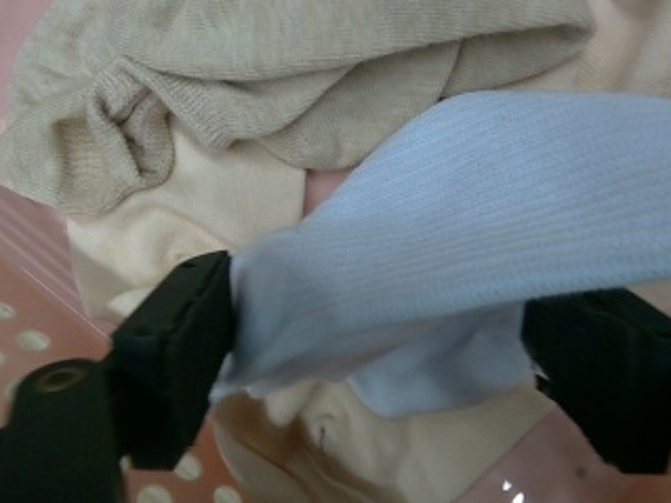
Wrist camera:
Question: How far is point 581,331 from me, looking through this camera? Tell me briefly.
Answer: Point 581,331 sits 7.6 centimeters from the camera.

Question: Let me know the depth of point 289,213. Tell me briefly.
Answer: Point 289,213 lies at roughly 13.4 centimeters from the camera.

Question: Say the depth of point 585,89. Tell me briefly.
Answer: The picture puts point 585,89 at a depth of 11.7 centimeters.

